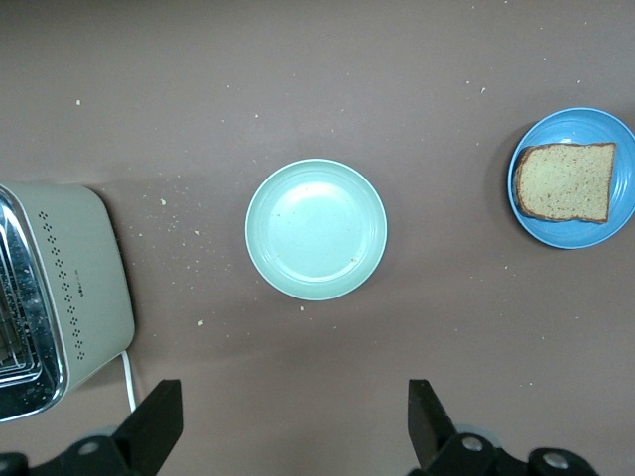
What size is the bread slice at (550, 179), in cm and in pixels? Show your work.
Real size ≈ 13.9 cm
Edges: (514, 178), (610, 183)
Size in the image = √((610 - 514)² + (183 - 178)²) = 96 px
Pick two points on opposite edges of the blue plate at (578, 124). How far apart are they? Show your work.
Real size ≈ 19.9 cm
Edges: (571, 109), (571, 248)
Size in the image = 248 - 109 = 139 px
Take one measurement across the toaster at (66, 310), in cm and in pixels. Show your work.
Real size ≈ 24.6 cm
Edges: (66, 185), (66, 392)
Size in the image = 392 - 185 = 207 px
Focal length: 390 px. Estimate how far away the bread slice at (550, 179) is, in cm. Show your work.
Depth = focal length · real size / size in the image = 390 · 13.9 / 96 = 56.5 cm
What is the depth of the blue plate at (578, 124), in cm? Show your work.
Depth = focal length · real size / size in the image = 390 · 19.9 / 139 = 55.8 cm
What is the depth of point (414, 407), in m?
0.14
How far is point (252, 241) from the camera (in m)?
0.54
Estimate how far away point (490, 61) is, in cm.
54.4
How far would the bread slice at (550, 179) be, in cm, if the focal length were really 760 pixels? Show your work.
Depth = focal length · real size / size in the image = 760 · 13.9 / 96 = 110.0 cm
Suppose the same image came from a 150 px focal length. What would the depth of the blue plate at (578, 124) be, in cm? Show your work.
Depth = focal length · real size / size in the image = 150 · 19.9 / 139 = 21.5 cm
